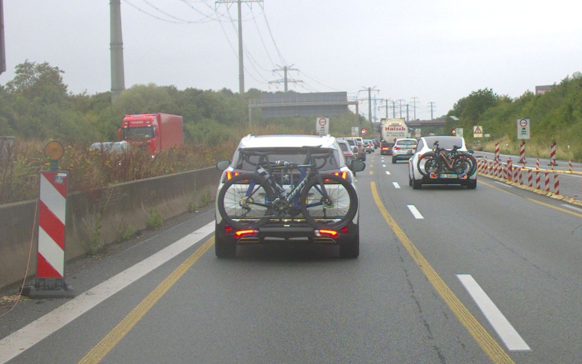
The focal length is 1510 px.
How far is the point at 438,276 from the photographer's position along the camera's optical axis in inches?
661

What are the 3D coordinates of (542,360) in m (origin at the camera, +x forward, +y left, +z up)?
(10.45, -1.74, -1.22)

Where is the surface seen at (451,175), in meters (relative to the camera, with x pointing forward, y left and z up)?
(43.00, -4.57, 0.19)

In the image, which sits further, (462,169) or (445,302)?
(462,169)

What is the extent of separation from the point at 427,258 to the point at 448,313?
18.8ft

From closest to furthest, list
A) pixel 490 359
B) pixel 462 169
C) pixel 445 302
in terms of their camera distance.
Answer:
pixel 490 359
pixel 445 302
pixel 462 169

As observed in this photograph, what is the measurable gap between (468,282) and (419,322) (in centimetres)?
339

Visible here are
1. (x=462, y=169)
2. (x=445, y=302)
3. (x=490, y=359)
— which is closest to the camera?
(x=490, y=359)

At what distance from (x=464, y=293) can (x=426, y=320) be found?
2.56 meters

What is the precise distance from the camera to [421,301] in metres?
14.2

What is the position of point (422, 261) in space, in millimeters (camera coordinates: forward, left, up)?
(18671, -1627, -983)

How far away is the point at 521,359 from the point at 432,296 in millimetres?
3967

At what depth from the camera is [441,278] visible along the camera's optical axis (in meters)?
16.5

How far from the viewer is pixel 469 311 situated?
13302mm

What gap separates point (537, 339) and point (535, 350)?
0.64 meters

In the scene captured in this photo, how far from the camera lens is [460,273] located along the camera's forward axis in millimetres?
17081

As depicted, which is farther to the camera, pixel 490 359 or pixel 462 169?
pixel 462 169

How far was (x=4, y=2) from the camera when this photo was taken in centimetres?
1858

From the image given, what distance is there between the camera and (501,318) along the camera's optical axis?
12.8 metres

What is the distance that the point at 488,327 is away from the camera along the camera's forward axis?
12.2 metres

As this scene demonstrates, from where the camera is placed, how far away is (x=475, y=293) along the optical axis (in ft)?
48.8

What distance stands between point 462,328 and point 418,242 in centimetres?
984
